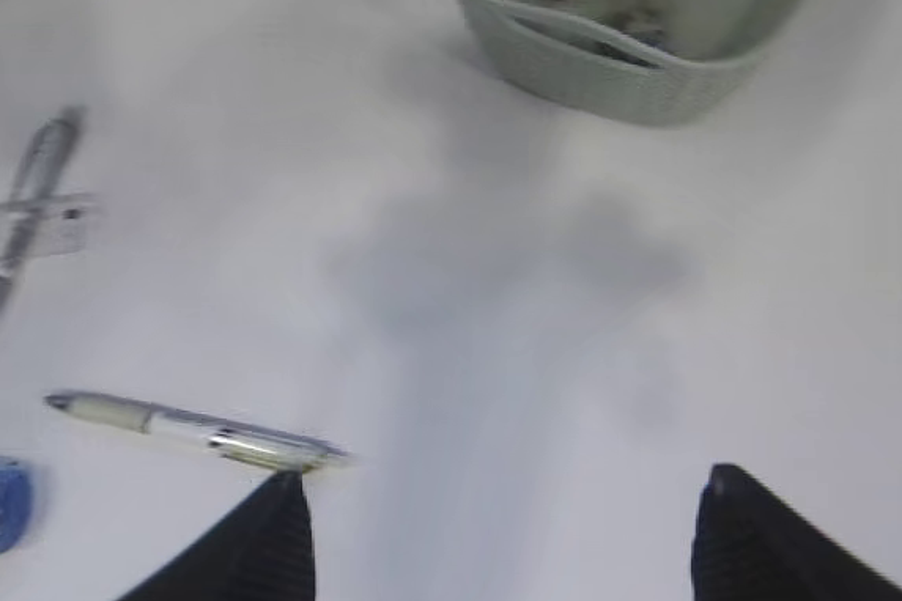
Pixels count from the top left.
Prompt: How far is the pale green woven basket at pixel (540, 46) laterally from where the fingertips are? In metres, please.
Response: 0.022 m to the right

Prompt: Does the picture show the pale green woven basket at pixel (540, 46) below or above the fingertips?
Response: above

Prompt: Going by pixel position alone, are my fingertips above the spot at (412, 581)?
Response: yes

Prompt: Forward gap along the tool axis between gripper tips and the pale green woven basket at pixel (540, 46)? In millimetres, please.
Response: 237 mm

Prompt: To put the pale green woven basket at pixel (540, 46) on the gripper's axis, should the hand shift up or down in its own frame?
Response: up

